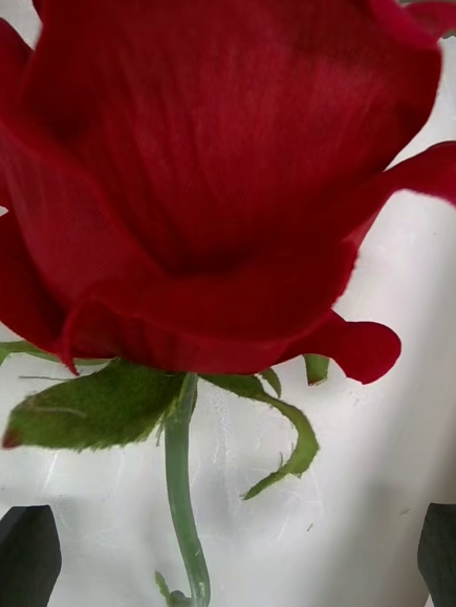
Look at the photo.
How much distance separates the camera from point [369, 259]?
0.117 m
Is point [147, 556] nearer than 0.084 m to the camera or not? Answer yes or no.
no
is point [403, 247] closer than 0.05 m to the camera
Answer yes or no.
no
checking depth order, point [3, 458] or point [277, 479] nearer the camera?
point [3, 458]
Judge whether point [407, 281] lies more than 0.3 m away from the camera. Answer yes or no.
no
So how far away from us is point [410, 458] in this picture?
0.137 m
